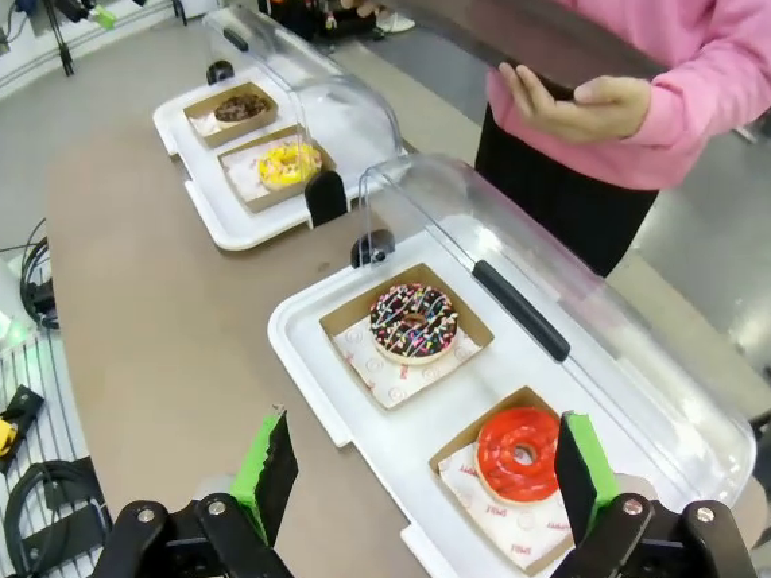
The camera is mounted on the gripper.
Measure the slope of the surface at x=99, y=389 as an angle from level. 0°
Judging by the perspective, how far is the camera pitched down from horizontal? 53°
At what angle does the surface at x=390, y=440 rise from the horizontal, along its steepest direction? 2°
